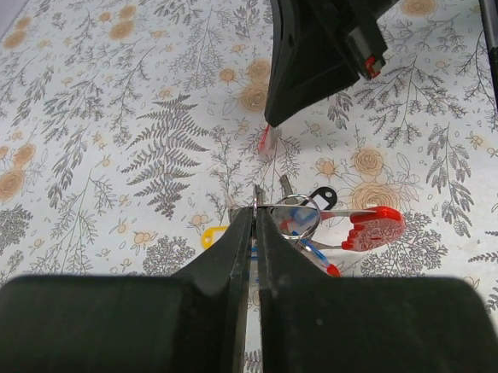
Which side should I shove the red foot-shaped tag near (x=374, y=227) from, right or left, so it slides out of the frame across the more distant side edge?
Right.

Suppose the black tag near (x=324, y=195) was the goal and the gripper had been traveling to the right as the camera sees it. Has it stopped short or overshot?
Stopped short.

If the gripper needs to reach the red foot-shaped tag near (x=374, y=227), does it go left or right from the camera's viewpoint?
Right.

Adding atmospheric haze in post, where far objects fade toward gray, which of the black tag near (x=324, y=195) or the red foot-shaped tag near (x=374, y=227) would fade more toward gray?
The black tag.

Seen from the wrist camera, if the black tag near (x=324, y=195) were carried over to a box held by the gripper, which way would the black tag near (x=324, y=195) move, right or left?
Left.

